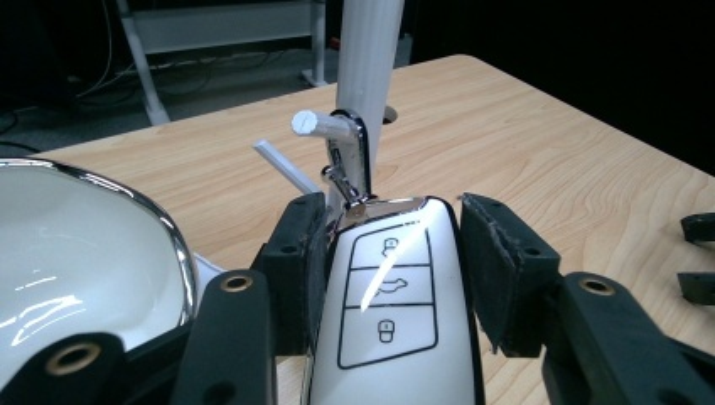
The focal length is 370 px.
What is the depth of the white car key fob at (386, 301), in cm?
8.8
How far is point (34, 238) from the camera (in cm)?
17.4
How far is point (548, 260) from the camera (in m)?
0.07
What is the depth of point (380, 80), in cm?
12.9
